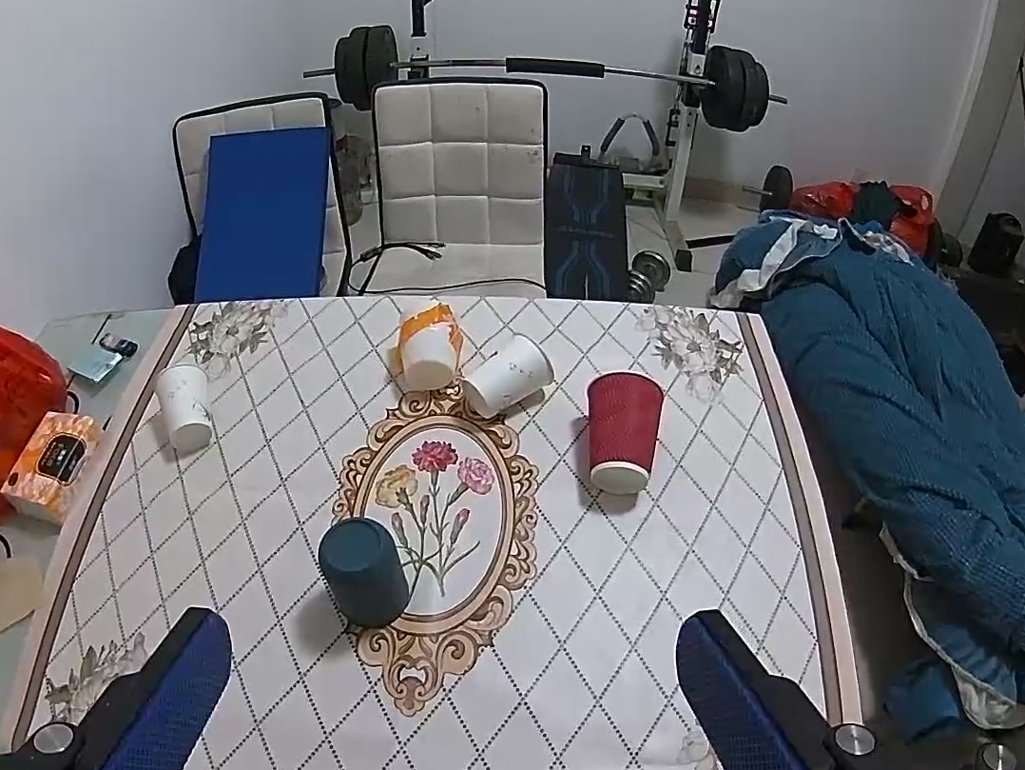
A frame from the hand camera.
(1) To nest the red ribbed cup seen at (623, 432) onto the dark teal cup seen at (363, 572), which horizontal direction must the red ribbed cup seen at (623, 432) move as the camera sees it: left or right?
Solution: Left.
(2) If a box is put right beside the orange-and-white cup seen at (430, 348) on its right-hand side in the picture, is it horizontally closer to the red ribbed cup seen at (623, 432) than the orange-and-white cup seen at (430, 348) is?
Solution: Yes.
(3) In top-left-origin pixel coordinates, would checking whether the y of the dark teal cup seen at (363, 572) exceeds the y of the orange-and-white cup seen at (430, 348) return true?
Solution: Yes.
